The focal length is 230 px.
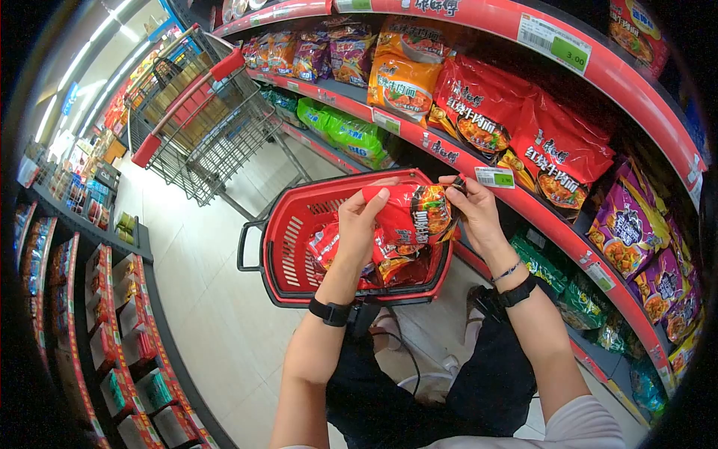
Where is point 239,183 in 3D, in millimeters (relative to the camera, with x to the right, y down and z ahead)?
(-688, -221, 1093)

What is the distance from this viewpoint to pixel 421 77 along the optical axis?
1.192ft

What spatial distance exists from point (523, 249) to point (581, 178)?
0.872 feet

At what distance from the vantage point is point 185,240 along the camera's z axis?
3.552 ft

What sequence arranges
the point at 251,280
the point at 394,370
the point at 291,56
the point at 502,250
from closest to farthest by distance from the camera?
the point at 502,250 → the point at 291,56 → the point at 394,370 → the point at 251,280

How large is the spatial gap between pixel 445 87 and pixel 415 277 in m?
0.486

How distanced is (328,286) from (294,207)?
0.377 m

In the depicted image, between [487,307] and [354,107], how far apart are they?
1.758ft

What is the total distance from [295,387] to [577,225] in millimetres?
534

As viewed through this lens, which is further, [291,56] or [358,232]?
[291,56]

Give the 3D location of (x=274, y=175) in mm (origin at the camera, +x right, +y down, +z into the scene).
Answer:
(-484, -253, 1117)

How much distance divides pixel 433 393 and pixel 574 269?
1.552 feet

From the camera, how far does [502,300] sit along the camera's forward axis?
0.965ft

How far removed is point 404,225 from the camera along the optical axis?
0.353m

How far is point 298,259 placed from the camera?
686 mm

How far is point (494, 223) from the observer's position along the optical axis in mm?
300

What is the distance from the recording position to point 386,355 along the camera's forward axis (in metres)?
0.698

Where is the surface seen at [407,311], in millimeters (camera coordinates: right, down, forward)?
(139, 301, 749)

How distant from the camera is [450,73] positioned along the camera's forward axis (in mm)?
337

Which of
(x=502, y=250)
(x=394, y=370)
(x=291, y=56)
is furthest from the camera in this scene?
(x=394, y=370)

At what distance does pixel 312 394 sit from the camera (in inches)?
10.72

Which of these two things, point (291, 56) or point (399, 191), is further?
point (291, 56)
